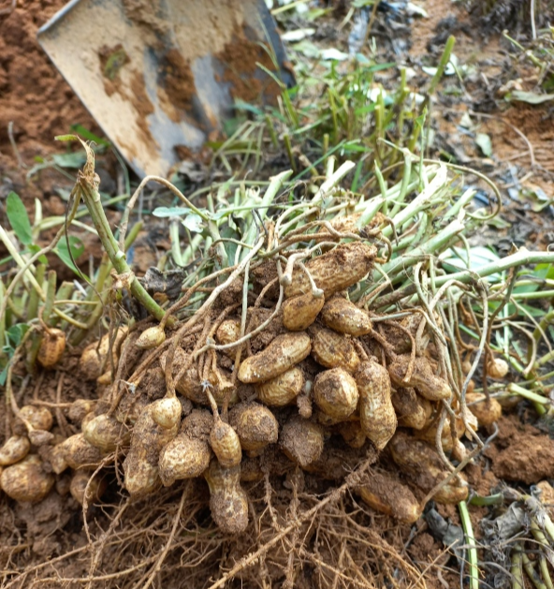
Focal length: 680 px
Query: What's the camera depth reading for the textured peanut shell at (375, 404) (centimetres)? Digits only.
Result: 27.6
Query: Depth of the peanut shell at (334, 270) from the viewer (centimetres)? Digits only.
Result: 28.0
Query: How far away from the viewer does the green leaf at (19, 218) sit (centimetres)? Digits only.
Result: 36.3
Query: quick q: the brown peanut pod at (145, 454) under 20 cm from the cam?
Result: no
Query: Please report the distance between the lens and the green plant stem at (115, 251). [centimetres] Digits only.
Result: 28.1
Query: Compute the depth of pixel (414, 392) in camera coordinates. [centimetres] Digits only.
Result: 29.2
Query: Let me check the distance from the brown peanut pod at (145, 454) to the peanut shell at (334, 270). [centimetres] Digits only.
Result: 10.8
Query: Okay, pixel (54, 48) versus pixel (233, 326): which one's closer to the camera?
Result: pixel (233, 326)
